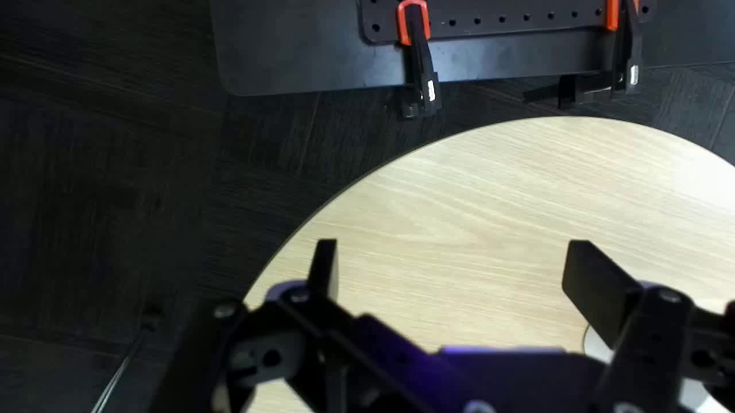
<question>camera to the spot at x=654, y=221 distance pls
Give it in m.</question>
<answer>0.547 meters</answer>
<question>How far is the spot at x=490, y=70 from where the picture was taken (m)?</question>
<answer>0.487 meters</answer>
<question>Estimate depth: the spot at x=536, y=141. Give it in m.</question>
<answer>0.507 meters</answer>
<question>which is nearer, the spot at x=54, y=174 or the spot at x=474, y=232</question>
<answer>the spot at x=474, y=232</answer>
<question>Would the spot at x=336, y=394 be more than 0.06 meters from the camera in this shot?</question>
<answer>yep</answer>
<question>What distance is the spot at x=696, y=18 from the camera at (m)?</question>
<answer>0.500 meters</answer>
